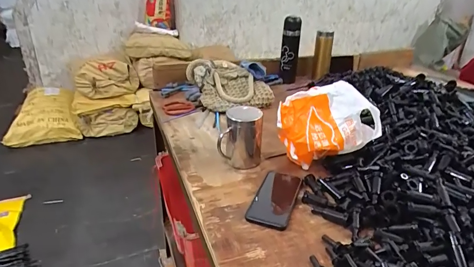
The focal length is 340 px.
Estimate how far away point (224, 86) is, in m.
1.014
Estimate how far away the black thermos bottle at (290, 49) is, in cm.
124.9
